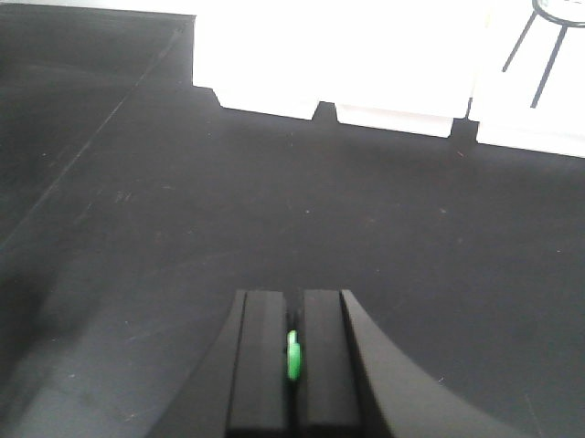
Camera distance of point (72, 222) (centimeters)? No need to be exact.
~51 cm
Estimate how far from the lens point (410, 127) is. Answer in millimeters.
~509 mm
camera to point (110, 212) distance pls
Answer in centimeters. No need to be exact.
~51 cm
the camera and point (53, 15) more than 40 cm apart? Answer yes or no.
yes
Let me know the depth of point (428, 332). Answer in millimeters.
~381 mm
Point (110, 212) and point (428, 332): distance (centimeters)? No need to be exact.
~36 cm
